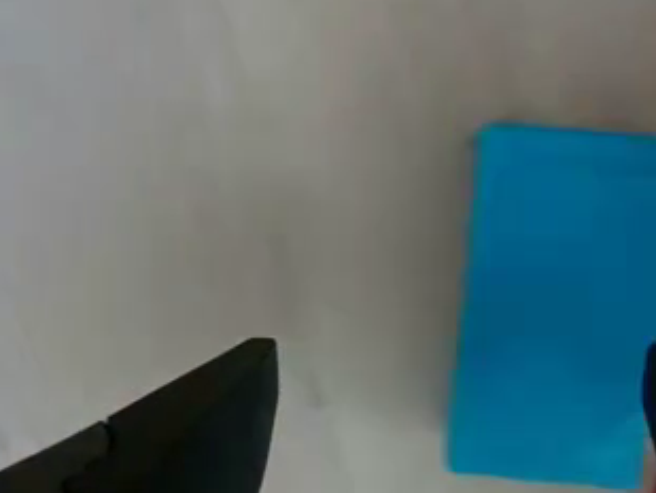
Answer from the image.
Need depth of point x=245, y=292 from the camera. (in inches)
5.4in

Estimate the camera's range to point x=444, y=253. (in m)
0.132m

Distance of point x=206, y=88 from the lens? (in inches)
5.1in

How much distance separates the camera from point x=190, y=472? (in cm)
7.5cm

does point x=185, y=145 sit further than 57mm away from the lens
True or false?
True

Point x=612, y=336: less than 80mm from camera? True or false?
False

